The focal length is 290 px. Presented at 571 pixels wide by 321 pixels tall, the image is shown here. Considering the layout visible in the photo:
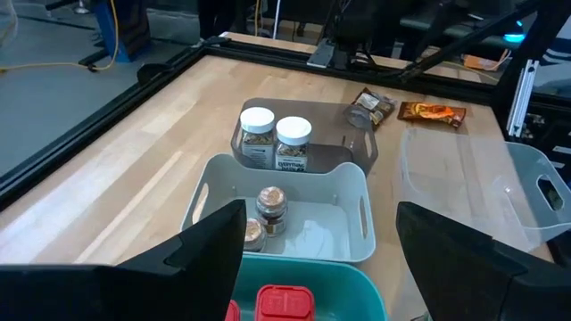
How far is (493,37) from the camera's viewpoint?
0.828m

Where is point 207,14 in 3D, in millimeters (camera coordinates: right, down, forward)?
(-702, -1297, 2497)

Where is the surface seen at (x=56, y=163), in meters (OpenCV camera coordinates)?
(-0.363, 0.000, 0.448)

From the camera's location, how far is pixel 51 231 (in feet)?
1.205

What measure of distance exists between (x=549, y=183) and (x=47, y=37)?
405.7 centimetres

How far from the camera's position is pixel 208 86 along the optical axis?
65.9cm

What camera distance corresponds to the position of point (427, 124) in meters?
0.593

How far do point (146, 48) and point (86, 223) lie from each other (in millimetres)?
2985

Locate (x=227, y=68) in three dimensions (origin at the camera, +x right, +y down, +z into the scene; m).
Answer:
(-0.152, -0.241, 0.728)

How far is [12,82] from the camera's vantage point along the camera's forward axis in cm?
230.2

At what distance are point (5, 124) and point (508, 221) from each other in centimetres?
269.6

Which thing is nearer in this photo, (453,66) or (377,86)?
(377,86)

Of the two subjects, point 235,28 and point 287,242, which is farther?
point 235,28

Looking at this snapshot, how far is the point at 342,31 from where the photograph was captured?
637 mm

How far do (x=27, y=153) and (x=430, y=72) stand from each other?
218.0 cm

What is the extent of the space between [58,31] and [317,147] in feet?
12.590

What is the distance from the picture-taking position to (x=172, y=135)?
1.715 feet

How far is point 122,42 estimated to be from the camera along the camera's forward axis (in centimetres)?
251.5

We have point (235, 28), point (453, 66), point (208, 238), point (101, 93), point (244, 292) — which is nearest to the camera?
point (208, 238)

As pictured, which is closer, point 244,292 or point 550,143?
point 244,292

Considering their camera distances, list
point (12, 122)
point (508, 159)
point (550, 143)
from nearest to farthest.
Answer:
point (508, 159) → point (550, 143) → point (12, 122)

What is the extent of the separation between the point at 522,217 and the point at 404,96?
349mm

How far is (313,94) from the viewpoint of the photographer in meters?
0.653
